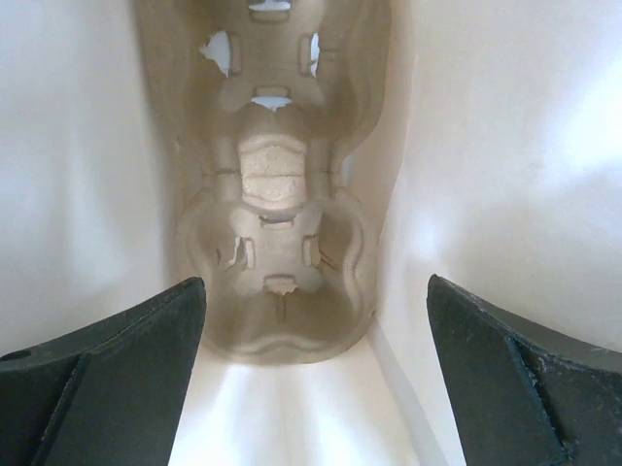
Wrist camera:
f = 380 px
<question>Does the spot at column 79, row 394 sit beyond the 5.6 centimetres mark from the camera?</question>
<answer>Yes.</answer>
